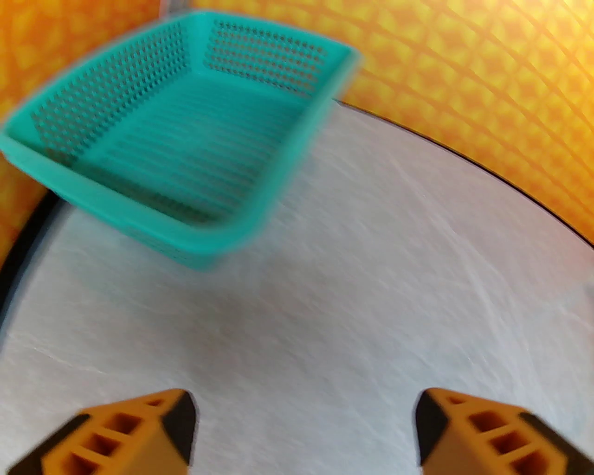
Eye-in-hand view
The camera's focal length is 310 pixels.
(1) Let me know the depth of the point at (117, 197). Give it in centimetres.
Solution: It's about 14.1 cm away.
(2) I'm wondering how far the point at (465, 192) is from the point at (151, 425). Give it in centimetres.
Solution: That's roughly 45.8 cm.
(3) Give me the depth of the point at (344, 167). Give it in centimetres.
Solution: It's 35.1 cm away.
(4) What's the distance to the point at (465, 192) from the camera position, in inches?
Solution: I'd say 15.7 in.
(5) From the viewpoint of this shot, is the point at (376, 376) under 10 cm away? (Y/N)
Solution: N
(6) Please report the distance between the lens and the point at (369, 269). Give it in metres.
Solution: Somewhere near 0.284 m.
